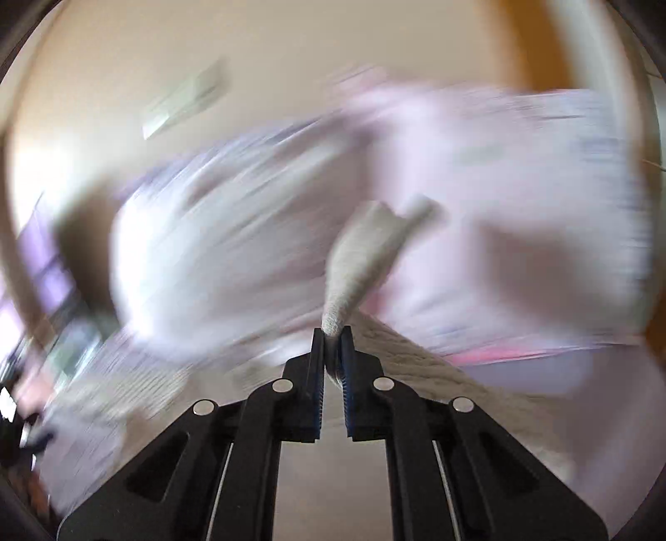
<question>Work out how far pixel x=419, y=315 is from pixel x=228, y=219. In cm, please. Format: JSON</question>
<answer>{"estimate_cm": 25}</answer>
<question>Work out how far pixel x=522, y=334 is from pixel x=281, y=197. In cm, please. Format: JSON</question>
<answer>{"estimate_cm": 33}</answer>
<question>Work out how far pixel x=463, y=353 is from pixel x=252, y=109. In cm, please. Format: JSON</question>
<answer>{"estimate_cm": 51}</answer>
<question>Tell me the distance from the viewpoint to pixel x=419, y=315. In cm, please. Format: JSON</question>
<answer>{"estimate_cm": 28}</answer>
